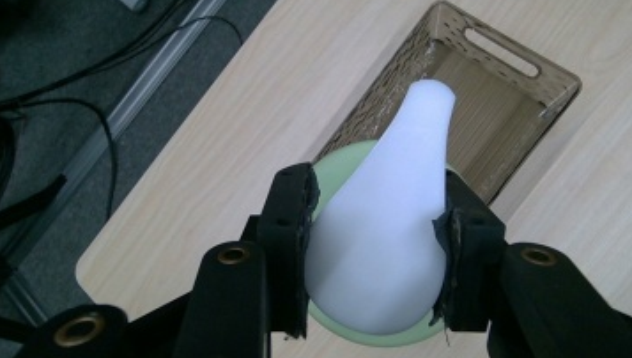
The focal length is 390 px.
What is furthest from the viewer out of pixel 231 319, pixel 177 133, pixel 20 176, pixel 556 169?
pixel 20 176

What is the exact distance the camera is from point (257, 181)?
0.466m

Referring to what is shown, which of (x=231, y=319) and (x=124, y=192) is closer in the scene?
(x=231, y=319)

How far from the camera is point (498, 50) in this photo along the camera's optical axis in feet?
1.284

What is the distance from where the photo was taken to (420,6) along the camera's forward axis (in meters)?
0.441

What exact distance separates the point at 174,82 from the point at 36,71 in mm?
558

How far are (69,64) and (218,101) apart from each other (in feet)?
3.813

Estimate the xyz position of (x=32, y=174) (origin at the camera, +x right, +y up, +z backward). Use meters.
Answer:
(-0.963, 0.015, -1.333)

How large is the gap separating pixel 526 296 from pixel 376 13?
0.450 m

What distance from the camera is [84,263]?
1.681ft

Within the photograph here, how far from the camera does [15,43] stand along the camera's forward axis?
4.652 feet

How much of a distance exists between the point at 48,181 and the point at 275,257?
1.521m

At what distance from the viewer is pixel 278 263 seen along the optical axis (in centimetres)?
7.9

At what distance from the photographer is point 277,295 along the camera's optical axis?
0.082 meters

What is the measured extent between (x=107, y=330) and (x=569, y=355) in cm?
6.4

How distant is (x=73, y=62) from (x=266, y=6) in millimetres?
714

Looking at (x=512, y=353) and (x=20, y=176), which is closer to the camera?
(x=512, y=353)

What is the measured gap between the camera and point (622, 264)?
0.364m

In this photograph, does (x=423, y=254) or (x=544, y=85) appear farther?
(x=544, y=85)

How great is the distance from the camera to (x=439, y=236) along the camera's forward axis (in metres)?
0.086

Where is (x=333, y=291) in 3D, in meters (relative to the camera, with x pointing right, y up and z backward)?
(0.004, -0.026, -0.088)

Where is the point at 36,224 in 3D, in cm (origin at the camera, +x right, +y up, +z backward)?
(-93.3, -15.1, -130.8)

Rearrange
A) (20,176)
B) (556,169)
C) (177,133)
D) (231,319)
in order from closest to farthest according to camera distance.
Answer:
(231,319)
(556,169)
(177,133)
(20,176)
